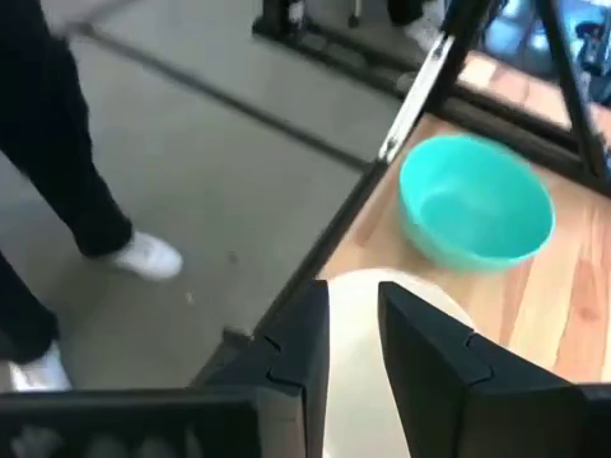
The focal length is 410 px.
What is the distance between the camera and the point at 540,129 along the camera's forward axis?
527 mm

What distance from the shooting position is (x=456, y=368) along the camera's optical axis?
0.06m

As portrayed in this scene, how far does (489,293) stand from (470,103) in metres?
0.28

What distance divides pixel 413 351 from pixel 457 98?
54.8 centimetres

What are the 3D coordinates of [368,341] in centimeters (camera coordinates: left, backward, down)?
(-5.6, -36.7, 10.0)

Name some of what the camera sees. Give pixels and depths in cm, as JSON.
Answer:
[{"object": "teal bowl", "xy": [476, 202], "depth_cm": 42.9}]

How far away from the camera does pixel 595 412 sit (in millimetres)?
36

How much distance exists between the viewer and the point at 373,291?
344 mm

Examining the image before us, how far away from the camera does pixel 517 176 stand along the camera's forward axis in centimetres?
40.5

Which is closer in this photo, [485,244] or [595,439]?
[595,439]

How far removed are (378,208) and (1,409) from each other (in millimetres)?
435

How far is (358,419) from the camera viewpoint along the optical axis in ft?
1.09

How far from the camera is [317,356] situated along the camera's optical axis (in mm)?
70

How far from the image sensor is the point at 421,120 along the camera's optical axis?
545 millimetres

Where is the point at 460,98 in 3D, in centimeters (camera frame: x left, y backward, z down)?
(-21.1, -55.4, -17.8)

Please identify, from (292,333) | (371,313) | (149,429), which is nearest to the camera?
(149,429)

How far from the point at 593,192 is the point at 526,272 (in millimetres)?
174
